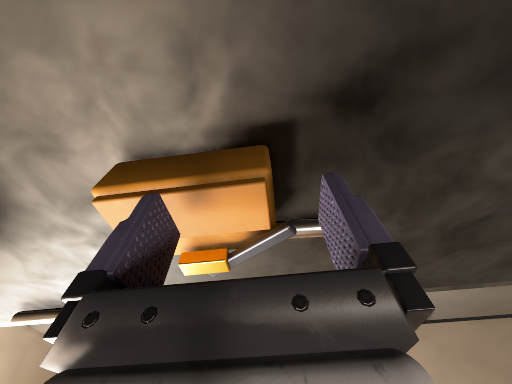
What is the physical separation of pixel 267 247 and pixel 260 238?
0.010 m

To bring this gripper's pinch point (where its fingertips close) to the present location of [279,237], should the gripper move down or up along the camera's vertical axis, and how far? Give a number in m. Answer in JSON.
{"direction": "down", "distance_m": 0.028}

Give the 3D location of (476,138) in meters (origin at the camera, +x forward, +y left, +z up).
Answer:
(0.186, -0.198, 0.048)

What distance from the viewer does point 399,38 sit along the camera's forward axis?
0.139 meters

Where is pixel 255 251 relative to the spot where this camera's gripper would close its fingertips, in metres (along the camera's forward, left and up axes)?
(0.050, -0.007, -0.042)

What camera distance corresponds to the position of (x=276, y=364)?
48 mm

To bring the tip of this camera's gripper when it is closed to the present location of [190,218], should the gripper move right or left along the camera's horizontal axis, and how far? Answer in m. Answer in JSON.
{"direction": "left", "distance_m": 0.044}

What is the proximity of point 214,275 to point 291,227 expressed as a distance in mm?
95

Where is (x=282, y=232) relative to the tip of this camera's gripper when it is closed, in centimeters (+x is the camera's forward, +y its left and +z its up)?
(3.6, -2.9, -2.3)

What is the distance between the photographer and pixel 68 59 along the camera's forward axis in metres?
0.142

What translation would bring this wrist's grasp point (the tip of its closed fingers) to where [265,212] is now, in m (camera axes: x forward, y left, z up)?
(0.031, -0.015, -0.006)

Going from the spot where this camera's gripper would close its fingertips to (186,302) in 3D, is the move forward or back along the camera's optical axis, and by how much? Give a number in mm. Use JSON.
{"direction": "back", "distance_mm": 70}

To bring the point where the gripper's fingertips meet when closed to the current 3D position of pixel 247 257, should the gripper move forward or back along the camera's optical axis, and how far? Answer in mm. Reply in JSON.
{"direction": "forward", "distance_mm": 55}

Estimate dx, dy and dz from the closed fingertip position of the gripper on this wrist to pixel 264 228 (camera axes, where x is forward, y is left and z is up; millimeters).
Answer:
(43, -15, -21)

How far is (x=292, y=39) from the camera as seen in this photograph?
138 millimetres

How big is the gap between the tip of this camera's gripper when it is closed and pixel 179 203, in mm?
55

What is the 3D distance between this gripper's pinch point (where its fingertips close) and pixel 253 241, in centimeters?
5.9

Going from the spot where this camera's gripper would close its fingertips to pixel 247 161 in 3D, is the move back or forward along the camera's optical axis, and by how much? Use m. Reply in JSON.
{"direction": "forward", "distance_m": 0.029}

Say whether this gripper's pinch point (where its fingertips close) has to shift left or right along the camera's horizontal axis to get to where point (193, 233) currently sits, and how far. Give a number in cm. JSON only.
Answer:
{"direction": "left", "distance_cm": 4.5}
